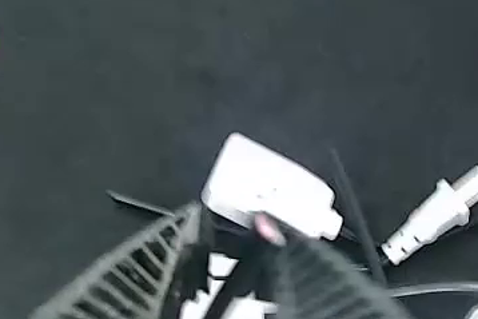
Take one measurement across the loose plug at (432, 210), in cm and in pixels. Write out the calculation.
Real size ≈ 1.7 cm
Opposite edges: (422, 201), (451, 228)
Size in the image = √((451 − 422)² + (228 − 201)²) = 40 px
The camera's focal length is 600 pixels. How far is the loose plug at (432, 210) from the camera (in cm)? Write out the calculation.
Depth = focal length × real size / size in the image = 600 × 1.7 / 40 = 25.5 cm
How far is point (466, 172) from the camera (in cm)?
27.3
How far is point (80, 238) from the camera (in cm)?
26.5
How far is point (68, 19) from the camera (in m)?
0.310
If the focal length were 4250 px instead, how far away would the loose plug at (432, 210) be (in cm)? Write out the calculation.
Depth = focal length × real size / size in the image = 4250 × 1.7 / 40 = 180.6 cm
